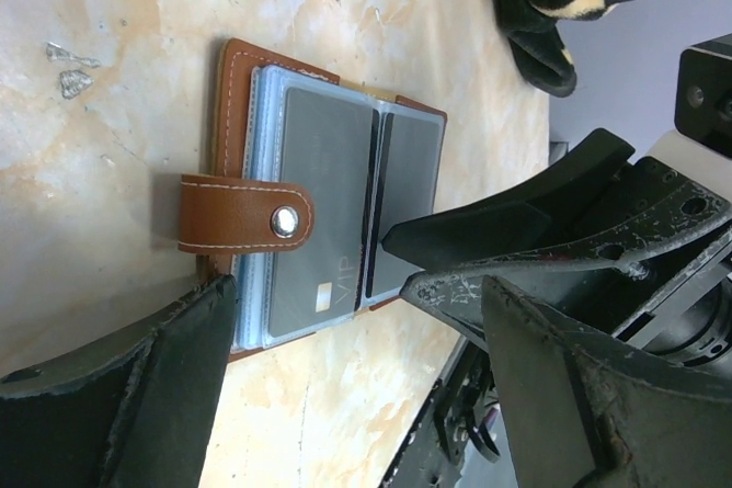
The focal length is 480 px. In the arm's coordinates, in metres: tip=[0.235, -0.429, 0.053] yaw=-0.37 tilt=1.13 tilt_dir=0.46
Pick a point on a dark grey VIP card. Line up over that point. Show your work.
Dark grey VIP card: pixel (331, 125)
Where the gripper would land: (290, 273)
Error right in the image ~ 0.021 m
Error up in the image ~ 0.052 m
Image right, in the arm's axes = (cos(yaw), sin(yaw)) = (cos(-0.37), sin(-0.37)) = (0.932, -0.362)
Image up, in the arm's axes = (-sin(yaw), cos(yaw)) = (0.362, 0.932)
Move = error right * image right + error up * image up = 0.021 * (0.932, -0.362) + 0.052 * (0.362, 0.932) = (0.038, 0.041) m
Target = tip + move = (0.235, -0.429) + (0.038, 0.041) = (0.273, -0.388) m
Length of the move = sqrt(0.038**2 + 0.041**2) = 0.056 m
Lined up before moving (within 0.02 m)? 0.056 >= 0.02, so no
